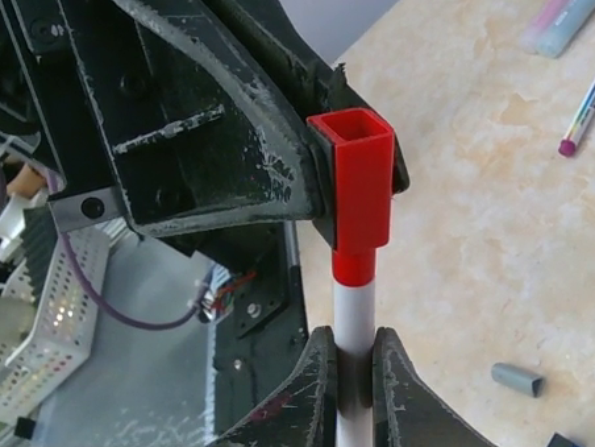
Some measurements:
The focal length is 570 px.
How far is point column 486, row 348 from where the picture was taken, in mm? 343 mm or so.
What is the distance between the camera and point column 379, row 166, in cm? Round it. 10 cm, roughly.
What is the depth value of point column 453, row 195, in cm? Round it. Approximately 44 cm.
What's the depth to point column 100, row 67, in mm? Roughly 153 mm from the viewpoint.
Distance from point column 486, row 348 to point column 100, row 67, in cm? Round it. Straight line: 28 cm.
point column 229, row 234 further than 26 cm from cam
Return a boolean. True
